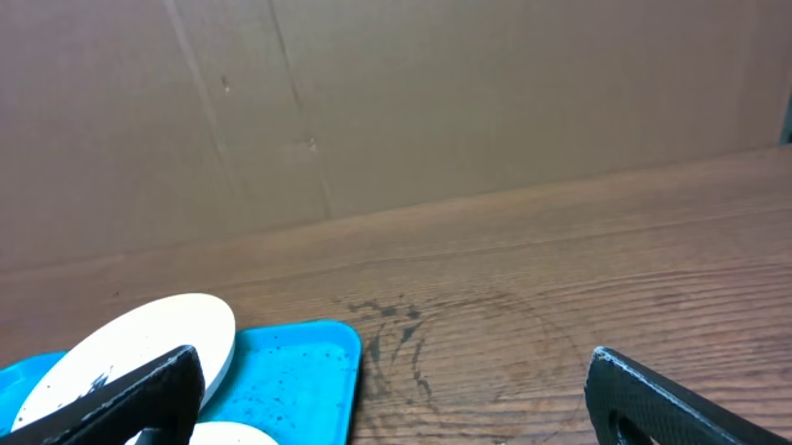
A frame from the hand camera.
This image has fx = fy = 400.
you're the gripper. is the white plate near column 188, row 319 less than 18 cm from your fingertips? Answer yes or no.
no
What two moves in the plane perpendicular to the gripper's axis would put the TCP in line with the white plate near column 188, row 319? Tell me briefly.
Move the gripper 22 cm left and 20 cm down.
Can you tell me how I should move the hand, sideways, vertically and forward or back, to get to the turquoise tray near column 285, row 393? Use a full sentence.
The fingertips need to go 9 cm left, 20 cm down and 17 cm forward.
